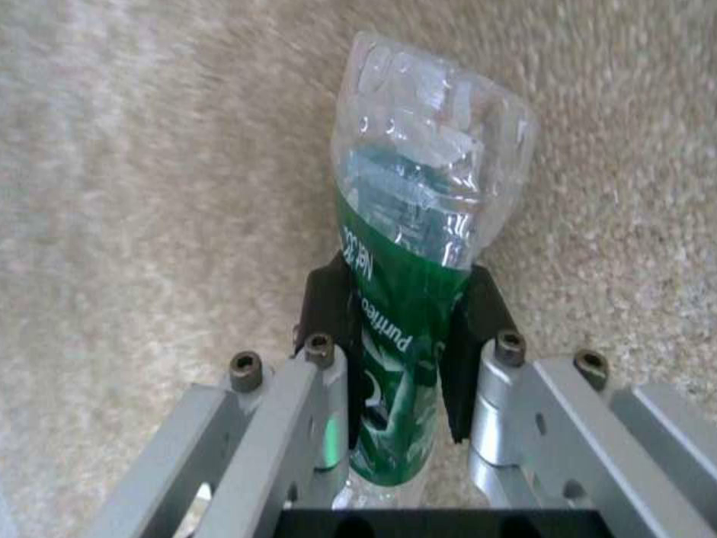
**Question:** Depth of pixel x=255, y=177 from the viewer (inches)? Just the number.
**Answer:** 6.6

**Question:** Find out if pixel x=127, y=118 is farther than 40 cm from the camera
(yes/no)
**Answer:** no

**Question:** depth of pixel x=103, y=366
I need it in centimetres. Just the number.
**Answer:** 22.1

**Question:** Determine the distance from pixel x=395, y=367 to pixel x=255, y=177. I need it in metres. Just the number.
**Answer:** 0.098

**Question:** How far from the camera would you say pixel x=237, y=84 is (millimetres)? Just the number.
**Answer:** 161

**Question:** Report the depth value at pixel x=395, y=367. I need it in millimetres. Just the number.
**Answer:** 107

